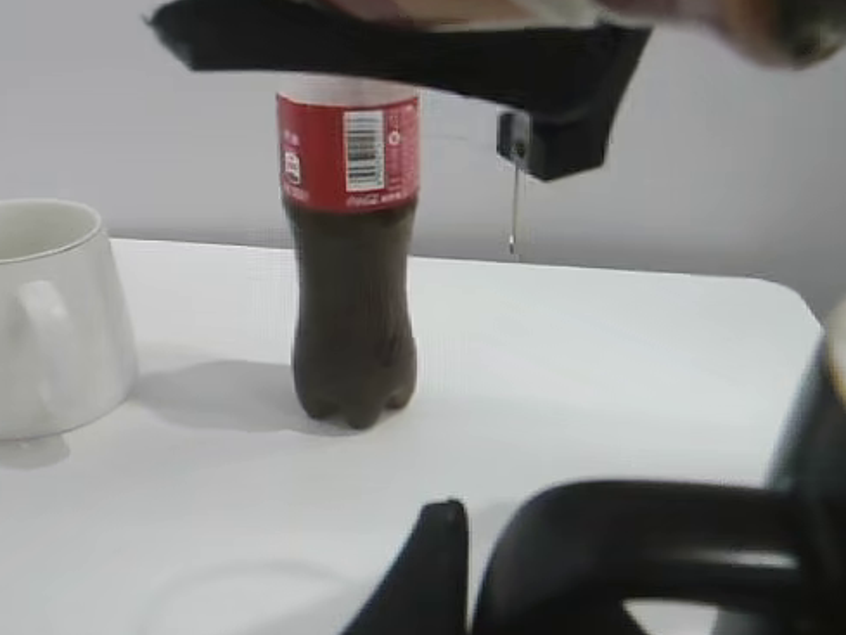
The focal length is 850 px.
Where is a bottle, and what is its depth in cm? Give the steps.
Pixel: (348, 130)
Endpoints: (296, 252), (407, 252)
Span in pixels = 407 - 296 = 111 px
Actual span ≈ 4.9 cm
Depth = focal length × actual span / span in pixels = 850 × 4.9 / 111 = 37.5 cm
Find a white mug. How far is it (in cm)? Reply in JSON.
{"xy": [28, 339], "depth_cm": 36.7}
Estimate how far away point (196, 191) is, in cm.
61.2
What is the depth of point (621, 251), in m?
0.63
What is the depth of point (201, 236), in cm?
62.8
